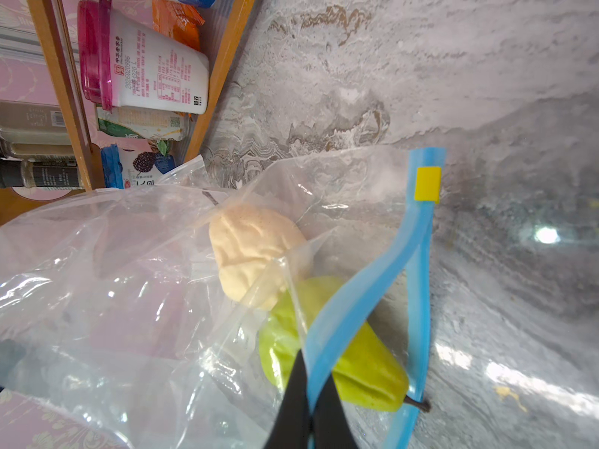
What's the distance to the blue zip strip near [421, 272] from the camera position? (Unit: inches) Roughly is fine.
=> The blue zip strip near [421, 272] sits about 5 inches away.
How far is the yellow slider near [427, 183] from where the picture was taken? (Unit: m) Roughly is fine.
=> It's roughly 0.11 meters from the lens.
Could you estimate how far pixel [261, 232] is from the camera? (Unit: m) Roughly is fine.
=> Its depth is about 0.19 meters.
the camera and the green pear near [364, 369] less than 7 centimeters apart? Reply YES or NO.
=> NO
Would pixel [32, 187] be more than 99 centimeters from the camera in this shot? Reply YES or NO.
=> NO
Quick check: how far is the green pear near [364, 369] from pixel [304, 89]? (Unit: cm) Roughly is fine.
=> The distance is about 19 centimeters.
